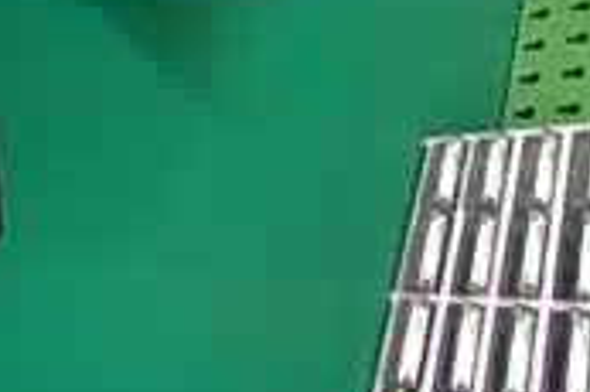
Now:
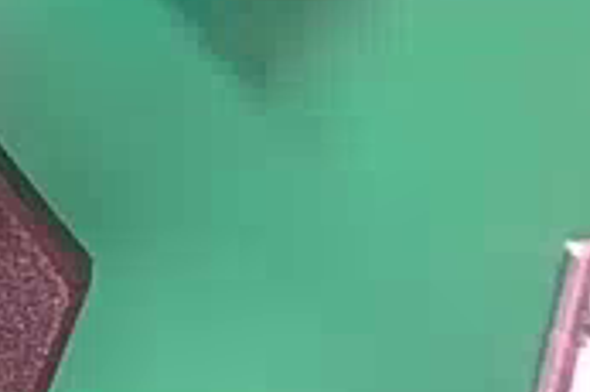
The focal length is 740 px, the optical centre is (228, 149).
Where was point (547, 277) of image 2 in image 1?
[410, 167]
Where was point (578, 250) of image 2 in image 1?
[431, 145]
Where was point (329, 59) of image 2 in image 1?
[225, 37]
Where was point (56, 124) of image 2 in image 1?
[43, 131]
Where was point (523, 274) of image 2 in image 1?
[385, 170]
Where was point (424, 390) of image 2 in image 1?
[314, 266]
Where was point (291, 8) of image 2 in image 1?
[194, 4]
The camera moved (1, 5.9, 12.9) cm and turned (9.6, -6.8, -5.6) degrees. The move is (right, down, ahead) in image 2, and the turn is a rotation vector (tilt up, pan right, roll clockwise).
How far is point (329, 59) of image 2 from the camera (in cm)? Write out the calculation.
Same point in image 1: (225, 37)
Lens distortion: small
Corrected for the turn = (225, 37) rotated by (-9.6, 6.8, 5.6) degrees = (318, 166)
Parallax in y = 166 - 59 = 107 px
Pixels from centre = 166 - 149 = 17 px
Depth = (focal length * move down - pixels from centre * move ahead) / parallax = (740 * 5.9 - 17 * 12.9) / 107 = (4366 - 219.3) / 107 = 4146.7 / 107 = 38.8 cm
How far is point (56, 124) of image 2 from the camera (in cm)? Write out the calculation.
Same point in image 1: (43, 131)
Lens distortion: small
Corrected for the turn = (43, 131) rotated by (-9.6, 6.8, 5.6) degrees = (130, 241)
Parallax in y = 241 - 124 = 117 px
Pixels from centre = 241 - 149 = 92 px
Depth = (focal length * move down - pixels from centre * move ahead) / parallax = (740 * 5.9 - 92 * 12.9) / 117 = (4366 - 1186.8) / 117 = 3179.2 / 117 = 27.2 cm
